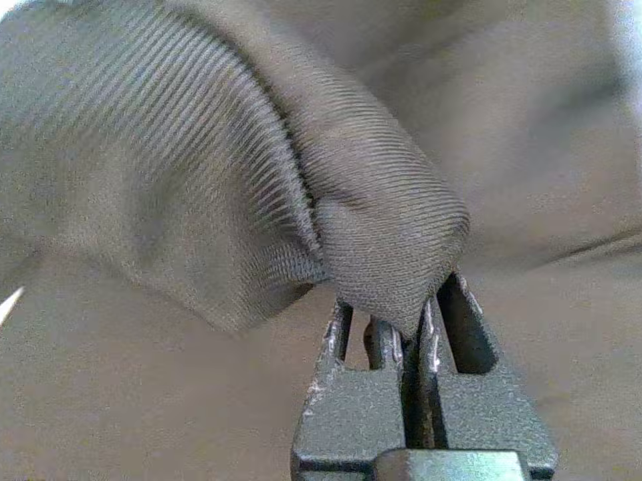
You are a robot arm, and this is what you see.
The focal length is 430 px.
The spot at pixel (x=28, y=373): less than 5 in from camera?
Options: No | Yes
No
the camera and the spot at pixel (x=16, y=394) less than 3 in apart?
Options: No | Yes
No
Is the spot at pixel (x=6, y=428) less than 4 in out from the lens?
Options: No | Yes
No
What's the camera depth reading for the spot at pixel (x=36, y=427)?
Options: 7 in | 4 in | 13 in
7 in
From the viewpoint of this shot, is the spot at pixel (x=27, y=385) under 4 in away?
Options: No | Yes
No
